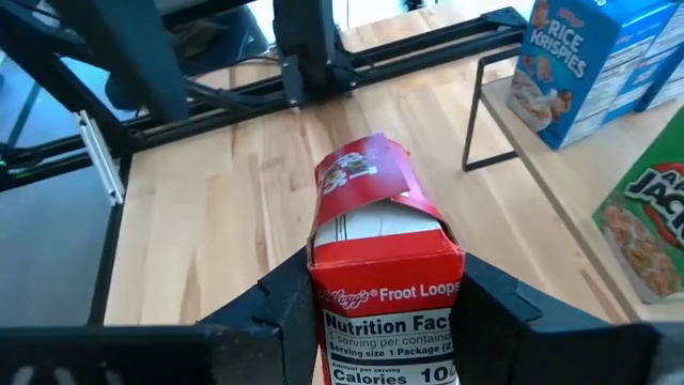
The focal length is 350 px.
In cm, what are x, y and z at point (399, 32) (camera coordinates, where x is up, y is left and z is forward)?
(31.7, -10.1, 68.5)

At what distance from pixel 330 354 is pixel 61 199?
0.722 metres

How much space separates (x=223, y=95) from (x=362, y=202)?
22.18 inches

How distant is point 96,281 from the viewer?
48.6cm

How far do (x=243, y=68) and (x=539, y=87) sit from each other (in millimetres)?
586

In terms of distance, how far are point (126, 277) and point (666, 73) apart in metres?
0.645

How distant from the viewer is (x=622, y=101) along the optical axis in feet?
0.954

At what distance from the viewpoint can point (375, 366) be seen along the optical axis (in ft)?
0.287

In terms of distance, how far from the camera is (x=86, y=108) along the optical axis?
21.19 inches

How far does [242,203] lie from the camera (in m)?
0.523

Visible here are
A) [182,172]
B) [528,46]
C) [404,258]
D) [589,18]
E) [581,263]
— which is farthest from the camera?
[182,172]

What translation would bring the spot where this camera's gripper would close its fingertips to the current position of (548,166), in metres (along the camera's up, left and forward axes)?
(0.041, -0.166, 0.194)

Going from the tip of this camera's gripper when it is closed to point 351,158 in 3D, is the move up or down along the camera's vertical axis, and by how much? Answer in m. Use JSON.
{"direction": "up", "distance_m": 0.029}

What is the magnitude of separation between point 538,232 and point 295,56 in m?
0.506

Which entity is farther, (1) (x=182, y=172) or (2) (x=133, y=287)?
(1) (x=182, y=172)

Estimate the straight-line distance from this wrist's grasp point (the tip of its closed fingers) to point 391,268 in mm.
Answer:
32

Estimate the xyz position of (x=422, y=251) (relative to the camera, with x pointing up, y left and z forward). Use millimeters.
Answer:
(-13, -17, 77)

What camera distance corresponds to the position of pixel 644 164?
8.23 inches

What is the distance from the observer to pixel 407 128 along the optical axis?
1.807 ft

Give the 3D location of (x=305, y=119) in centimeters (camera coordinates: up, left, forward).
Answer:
(12.7, 7.5, 60.2)

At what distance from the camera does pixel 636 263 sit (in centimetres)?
23.3

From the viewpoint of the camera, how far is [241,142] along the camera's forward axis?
0.596m

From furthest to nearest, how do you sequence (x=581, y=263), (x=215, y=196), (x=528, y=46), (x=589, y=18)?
(x=215, y=196), (x=581, y=263), (x=528, y=46), (x=589, y=18)

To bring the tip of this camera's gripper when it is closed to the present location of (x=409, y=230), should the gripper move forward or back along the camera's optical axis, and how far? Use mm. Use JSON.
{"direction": "back", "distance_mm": 27}

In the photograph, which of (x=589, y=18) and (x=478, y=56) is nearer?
(x=589, y=18)

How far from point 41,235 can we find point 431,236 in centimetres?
71.7
